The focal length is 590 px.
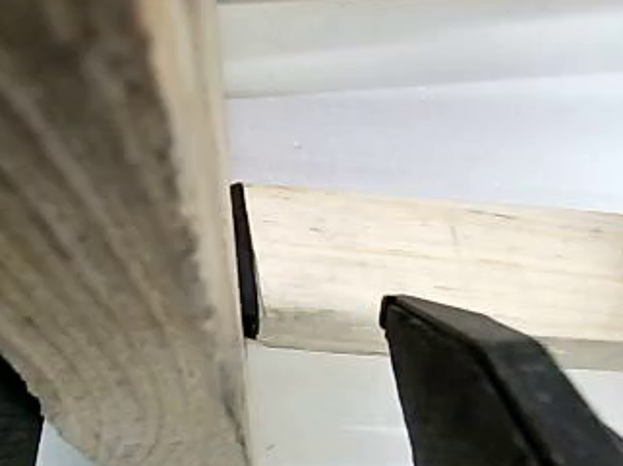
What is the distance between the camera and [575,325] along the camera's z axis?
0.135m

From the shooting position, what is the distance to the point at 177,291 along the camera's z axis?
0.058 meters

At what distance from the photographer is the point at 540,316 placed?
131mm

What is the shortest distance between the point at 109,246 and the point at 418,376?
52mm

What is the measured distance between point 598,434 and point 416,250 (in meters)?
0.072

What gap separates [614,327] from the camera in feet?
0.459

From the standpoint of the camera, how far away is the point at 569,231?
0.487 ft

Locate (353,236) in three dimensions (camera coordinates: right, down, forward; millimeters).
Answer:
(9, 1, 131)

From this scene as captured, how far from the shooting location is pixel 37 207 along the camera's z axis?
4.9cm

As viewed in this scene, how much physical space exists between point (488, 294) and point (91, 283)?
0.094m

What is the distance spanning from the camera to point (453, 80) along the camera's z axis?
0.227 m

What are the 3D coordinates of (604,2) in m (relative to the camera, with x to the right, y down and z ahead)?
(0.115, -0.091, 0.261)

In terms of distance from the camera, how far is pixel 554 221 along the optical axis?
149 mm

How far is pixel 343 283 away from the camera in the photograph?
12.6 cm

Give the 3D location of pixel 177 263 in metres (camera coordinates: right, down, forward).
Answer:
(-0.013, 0.003, 0.056)
